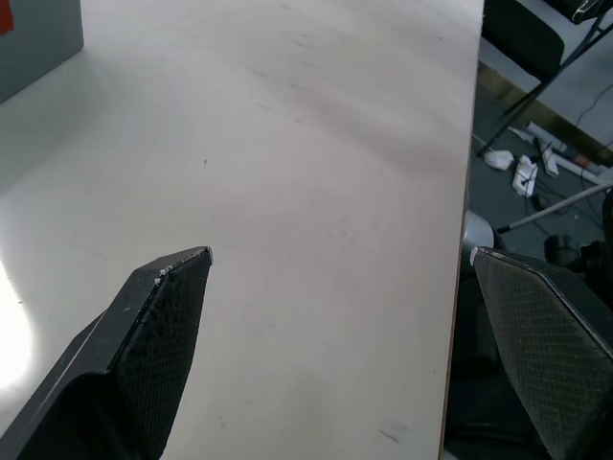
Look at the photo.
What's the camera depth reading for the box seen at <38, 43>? 136 mm
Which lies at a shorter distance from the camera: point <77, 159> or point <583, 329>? Point <583, 329>
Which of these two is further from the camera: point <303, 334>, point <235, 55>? Point <235, 55>
